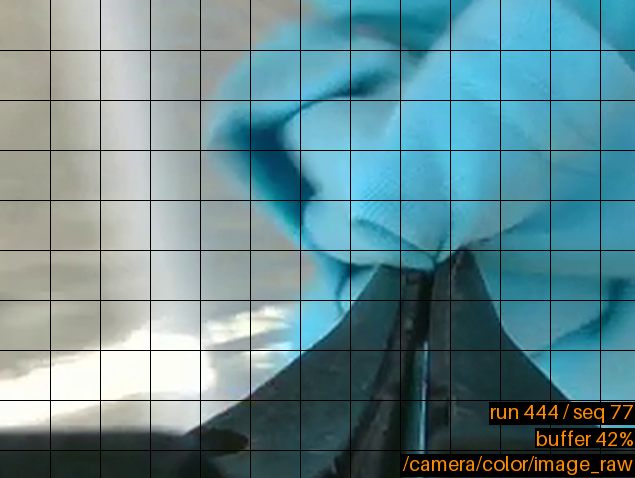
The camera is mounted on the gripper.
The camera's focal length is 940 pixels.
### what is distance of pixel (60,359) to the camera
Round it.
I'd say 40 cm.

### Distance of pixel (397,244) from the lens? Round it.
It's roughly 14 cm from the lens.

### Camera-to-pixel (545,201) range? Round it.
It's about 16 cm away.

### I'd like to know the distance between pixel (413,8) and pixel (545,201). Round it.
They're about 14 cm apart.

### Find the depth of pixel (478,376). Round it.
About 9 cm from the camera.

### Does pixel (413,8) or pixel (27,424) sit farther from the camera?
Pixel (27,424) is deeper.

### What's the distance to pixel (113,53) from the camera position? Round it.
Estimated at 39 cm.

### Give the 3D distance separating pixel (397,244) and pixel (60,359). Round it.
Around 28 cm, point to point.

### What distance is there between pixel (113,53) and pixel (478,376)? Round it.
~33 cm

